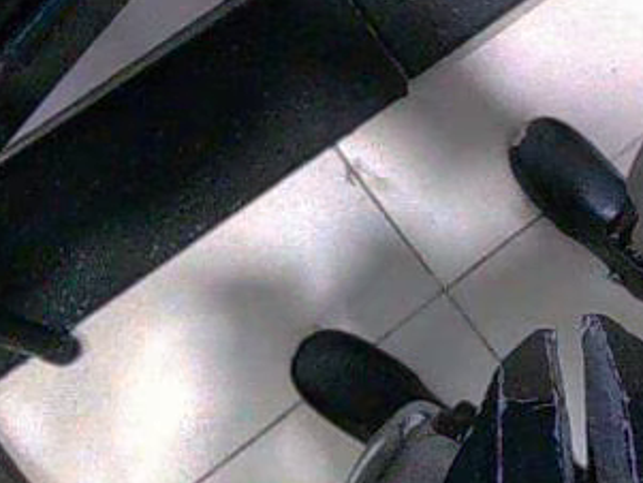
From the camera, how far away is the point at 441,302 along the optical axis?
703 mm

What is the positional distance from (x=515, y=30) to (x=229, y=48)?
0.23m

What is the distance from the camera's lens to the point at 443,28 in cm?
70.1

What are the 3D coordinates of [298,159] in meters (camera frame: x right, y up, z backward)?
(-0.016, 0.064, -0.697)

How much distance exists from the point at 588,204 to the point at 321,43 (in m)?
0.25

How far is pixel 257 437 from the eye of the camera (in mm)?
694

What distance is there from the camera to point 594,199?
66.8 centimetres

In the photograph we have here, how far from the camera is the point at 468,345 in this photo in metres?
0.70

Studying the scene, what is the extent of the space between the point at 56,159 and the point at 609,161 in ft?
1.42

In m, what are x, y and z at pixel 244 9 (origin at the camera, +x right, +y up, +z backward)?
(-0.057, 0.179, -0.692)

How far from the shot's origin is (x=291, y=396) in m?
0.70

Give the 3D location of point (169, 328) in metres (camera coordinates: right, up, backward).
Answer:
(-0.112, -0.066, -0.688)

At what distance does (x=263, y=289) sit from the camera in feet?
2.27

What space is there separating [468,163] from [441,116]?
0.04 meters

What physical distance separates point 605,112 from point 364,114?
0.20 m

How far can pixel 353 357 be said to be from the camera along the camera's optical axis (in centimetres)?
67.9

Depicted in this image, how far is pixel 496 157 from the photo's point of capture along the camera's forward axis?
0.70 metres

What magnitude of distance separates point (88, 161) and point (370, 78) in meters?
0.22
